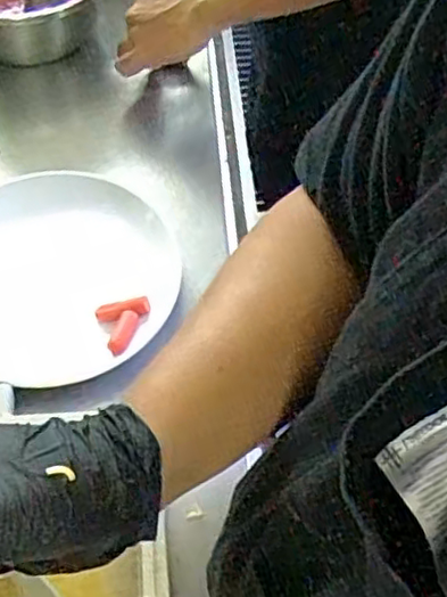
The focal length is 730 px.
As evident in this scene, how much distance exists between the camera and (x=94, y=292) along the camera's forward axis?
0.65 meters

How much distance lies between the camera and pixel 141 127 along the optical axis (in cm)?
79.6

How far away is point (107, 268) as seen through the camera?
0.66 m

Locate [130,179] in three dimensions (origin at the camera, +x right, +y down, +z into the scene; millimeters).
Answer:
(-95, -120, 729)

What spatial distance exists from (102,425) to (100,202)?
42.9cm

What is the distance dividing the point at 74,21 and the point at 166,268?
312 mm

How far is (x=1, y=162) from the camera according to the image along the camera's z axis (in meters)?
0.75

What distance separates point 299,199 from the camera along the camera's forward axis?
42.3 cm

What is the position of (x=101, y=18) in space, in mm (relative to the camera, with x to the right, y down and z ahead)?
(-138, -312, 812)

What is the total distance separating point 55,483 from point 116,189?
0.48 m

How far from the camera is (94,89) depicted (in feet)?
2.71

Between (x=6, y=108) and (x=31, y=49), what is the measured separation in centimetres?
7.1

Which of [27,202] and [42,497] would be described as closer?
[42,497]

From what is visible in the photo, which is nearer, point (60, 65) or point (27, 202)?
point (27, 202)

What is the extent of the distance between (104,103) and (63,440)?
1.954 ft

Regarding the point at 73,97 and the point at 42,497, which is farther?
the point at 73,97

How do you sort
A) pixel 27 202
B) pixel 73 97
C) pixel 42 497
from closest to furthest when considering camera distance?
1. pixel 42 497
2. pixel 27 202
3. pixel 73 97

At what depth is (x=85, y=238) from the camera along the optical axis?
669mm

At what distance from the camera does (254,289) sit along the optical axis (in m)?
0.38

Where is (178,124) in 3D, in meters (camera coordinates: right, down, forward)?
(-0.051, -0.189, 0.795)

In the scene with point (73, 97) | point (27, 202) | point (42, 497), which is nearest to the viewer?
point (42, 497)

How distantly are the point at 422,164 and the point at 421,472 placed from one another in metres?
0.14

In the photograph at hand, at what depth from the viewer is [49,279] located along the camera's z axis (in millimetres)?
650
